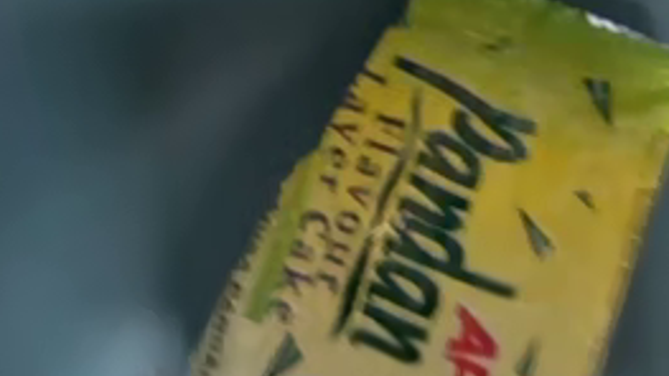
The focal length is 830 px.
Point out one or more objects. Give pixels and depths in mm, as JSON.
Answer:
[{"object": "yellow-green printed wrapper", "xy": [436, 283], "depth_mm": 117}]

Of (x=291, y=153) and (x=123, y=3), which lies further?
(x=291, y=153)

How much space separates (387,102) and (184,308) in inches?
1.90

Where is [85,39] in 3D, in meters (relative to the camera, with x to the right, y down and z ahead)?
(-0.033, -0.020, 0.114)

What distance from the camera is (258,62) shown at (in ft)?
0.423

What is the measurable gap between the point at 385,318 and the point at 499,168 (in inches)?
1.05

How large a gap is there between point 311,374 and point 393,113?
1.52 inches

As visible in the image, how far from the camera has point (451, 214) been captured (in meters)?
0.117

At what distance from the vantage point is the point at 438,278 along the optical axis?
11.7 cm

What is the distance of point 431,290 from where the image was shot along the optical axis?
0.383 feet

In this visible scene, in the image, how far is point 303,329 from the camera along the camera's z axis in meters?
0.119

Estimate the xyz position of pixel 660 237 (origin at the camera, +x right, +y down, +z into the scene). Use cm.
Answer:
(5.2, 0.8, 12.7)

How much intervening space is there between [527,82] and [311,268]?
41mm

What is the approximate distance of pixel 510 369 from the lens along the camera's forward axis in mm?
114

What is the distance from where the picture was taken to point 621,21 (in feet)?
0.408

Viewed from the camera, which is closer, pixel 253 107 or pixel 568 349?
pixel 568 349

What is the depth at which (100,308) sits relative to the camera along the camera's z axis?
0.434ft
